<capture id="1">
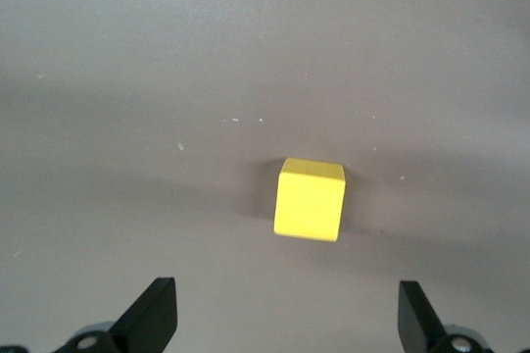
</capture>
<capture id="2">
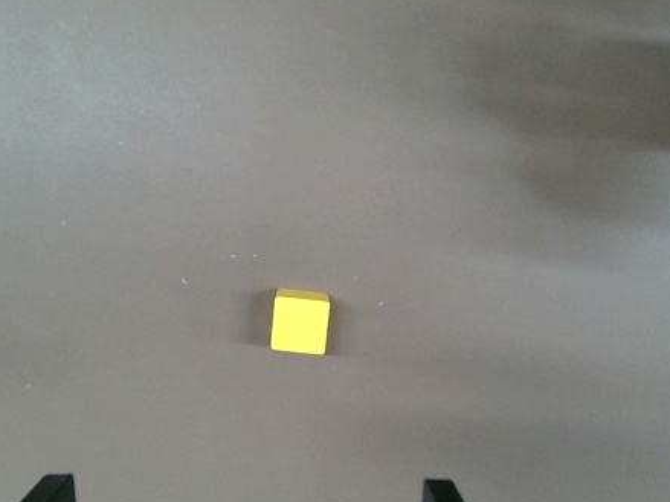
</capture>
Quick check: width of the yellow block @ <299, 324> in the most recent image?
The width across the yellow block @ <299, 324> in the most recent image works out to 2.0 in.
